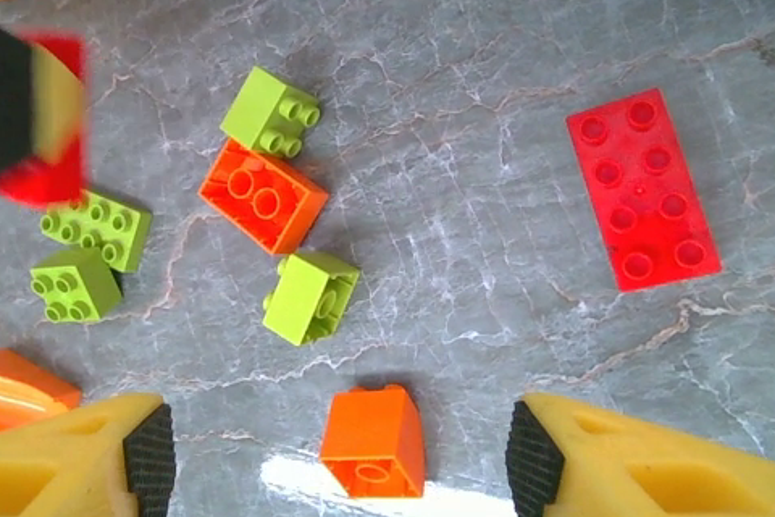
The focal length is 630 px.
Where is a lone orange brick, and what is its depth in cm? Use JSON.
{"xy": [375, 440], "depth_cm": 23.4}
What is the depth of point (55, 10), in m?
0.367
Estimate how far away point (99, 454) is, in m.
0.070
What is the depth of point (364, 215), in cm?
27.3
